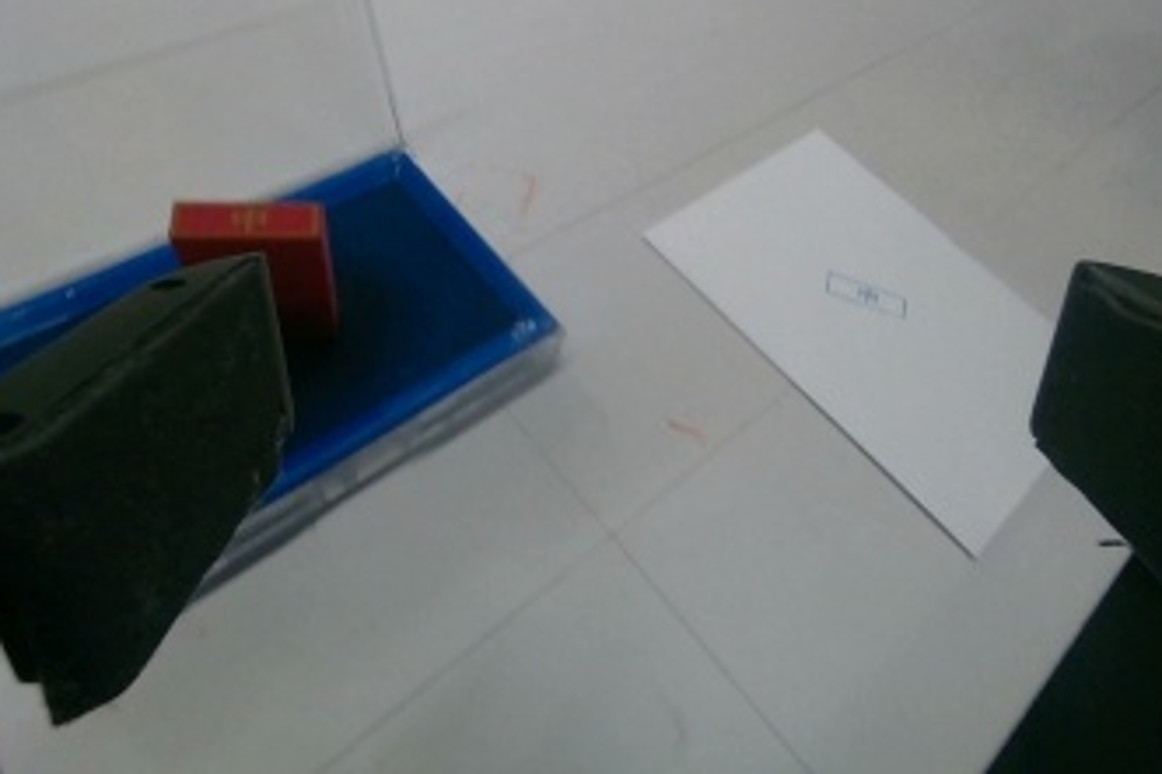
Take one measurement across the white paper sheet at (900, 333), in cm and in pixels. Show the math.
Actual size ≈ 14.9 cm
Edges: (739, 175), (1042, 471)
Size in the image = √((1042 − 739)² + (471 − 175)²) = 424 px
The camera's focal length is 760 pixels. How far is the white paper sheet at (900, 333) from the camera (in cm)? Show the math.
Depth = focal length × actual size / size in the image = 760 × 14.9 / 424 = 26.7 cm
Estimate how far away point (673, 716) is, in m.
0.186
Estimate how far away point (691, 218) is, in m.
0.277
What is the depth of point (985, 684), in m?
0.206
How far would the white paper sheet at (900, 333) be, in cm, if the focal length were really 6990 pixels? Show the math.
Depth = focal length × actual size / size in the image = 6990 × 14.9 / 424 = 245.6 cm
